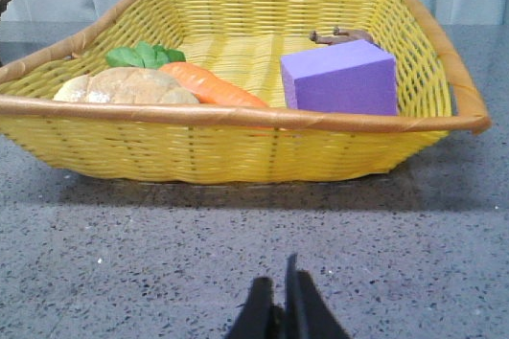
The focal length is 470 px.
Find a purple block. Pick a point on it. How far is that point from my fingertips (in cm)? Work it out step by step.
Where the fingertips would meet: pixel (286, 311), depth ≈ 11.7 cm
Purple block: pixel (339, 78), depth ≈ 27.5 cm
Forward = object depth − fingertip depth = 27.5 − 11.7 = 15.8 cm
Right of the fingertips ≈ 3.5 cm
Down from the fingertips ≈ -9.3 cm
Straight-line distance = √(forward² + right² + down²) = √(15.8² + 3.5² + (-9.3)²) = 18.7 cm
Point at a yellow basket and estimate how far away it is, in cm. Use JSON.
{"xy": [220, 146], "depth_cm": 26.3}
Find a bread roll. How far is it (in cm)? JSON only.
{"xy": [125, 87], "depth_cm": 30.3}
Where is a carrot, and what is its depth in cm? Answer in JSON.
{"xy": [211, 82], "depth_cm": 35.7}
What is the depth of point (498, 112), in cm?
40.5
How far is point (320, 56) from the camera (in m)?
0.31
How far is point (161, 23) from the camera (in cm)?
52.4
